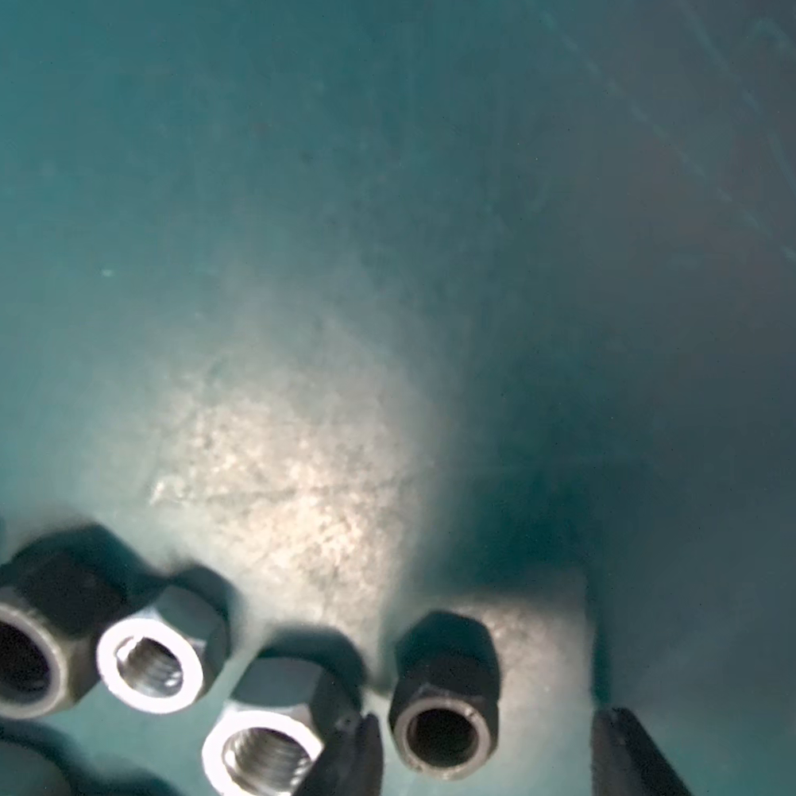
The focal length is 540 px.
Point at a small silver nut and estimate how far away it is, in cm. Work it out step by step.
Location: (160, 654)
Edge pixels: (136, 611), (197, 700)
Apparent span = sqrt((197 - 136)**2 + (700 - 611)**2) = 108 px
Real span ~ 1.8 cm
Distance = focal length * real span / apparent span = 540 * 1.8 / 108 = 9.0 cm
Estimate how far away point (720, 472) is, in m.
0.09
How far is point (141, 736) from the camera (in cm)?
10.9
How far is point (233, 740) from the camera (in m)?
0.10
